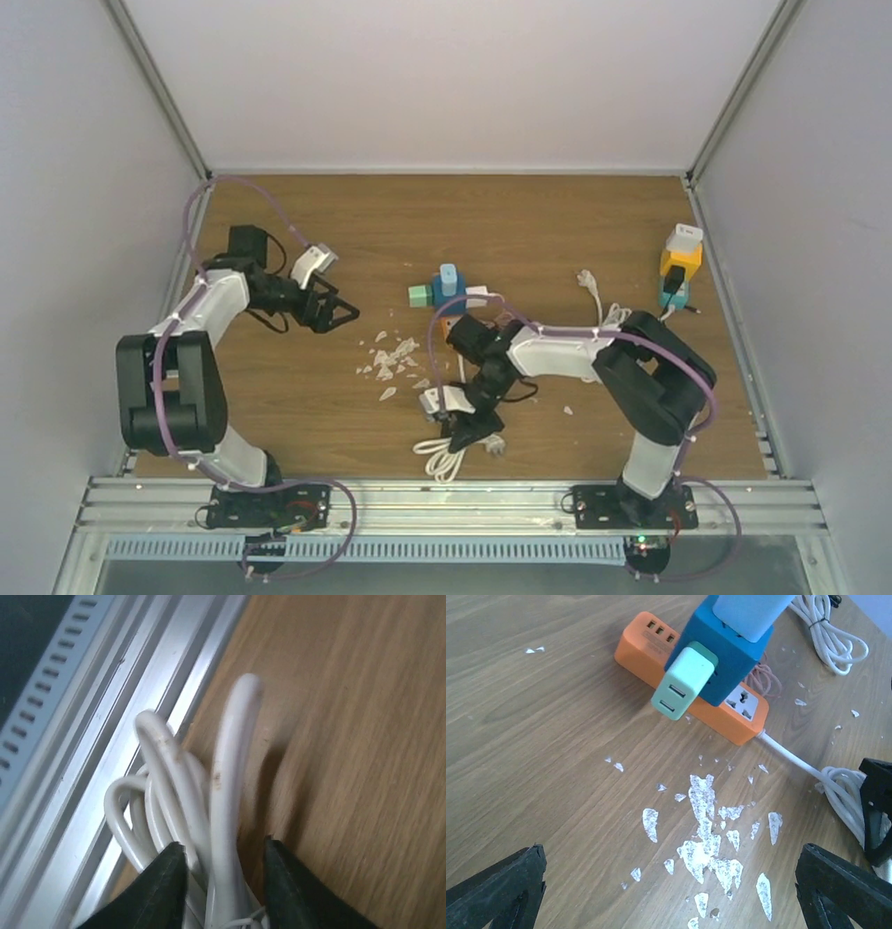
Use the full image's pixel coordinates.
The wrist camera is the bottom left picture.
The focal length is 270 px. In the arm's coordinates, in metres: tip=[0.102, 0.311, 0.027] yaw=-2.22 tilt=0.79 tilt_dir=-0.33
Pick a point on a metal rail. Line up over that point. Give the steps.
Metal rail: at (104, 713)
Going straight down, the gripper lands at: (225, 856)
Offset right in the picture: about -0.079 m
Offset up in the picture: about 0.077 m
Picture right, in the arm's axes = (cos(yaw), sin(yaw)) = (cos(-2.22), sin(-2.22)) = (-0.605, -0.797)
Picture up, in the arm's axes = (-sin(yaw), cos(yaw)) = (0.797, -0.605)
Move = offset right * picture right + offset up * picture up = -0.079 * (-0.605, -0.797) + 0.077 * (0.797, -0.605) = (0.109, 0.016) m
New position = tip + move = (0.102, 0.311) + (0.109, 0.016) = (0.211, 0.327) m
Distance to move = sqrt(0.109^2 + 0.016^2) = 0.110 m
Lined up already (within 0.02 m)? 0.110 >= 0.02, so no
